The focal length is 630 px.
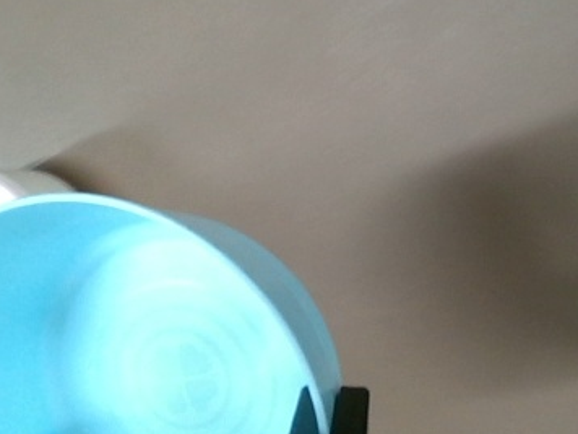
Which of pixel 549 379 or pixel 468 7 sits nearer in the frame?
pixel 468 7

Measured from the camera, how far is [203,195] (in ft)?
1.22

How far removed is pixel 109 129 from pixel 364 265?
6.89 inches

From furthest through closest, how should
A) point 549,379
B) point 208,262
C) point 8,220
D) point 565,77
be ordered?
1. point 549,379
2. point 565,77
3. point 208,262
4. point 8,220

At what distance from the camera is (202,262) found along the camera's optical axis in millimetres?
192

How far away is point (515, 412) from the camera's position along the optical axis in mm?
315

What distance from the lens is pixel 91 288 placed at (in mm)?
201

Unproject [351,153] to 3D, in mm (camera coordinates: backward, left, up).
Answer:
(-321, -32, 33)

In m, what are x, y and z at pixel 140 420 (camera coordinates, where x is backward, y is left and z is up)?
(-0.205, 0.045, -0.063)

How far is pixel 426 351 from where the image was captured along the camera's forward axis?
330 mm

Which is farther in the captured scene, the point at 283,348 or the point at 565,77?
the point at 565,77

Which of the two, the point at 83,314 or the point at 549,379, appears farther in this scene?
the point at 549,379

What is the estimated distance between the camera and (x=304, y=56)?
0.32 metres

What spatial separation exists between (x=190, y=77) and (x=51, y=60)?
100 millimetres

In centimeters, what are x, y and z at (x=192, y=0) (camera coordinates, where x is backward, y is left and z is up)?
(-34.1, 5.1, 11.5)

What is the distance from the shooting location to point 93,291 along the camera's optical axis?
0.20 metres

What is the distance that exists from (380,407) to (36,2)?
0.31 metres

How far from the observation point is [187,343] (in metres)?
0.20

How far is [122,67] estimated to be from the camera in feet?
1.23

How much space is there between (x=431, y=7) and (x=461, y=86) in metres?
0.04

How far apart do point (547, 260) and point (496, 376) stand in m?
0.07

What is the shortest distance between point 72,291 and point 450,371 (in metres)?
0.20

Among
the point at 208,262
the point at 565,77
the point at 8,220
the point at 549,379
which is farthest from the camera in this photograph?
the point at 549,379
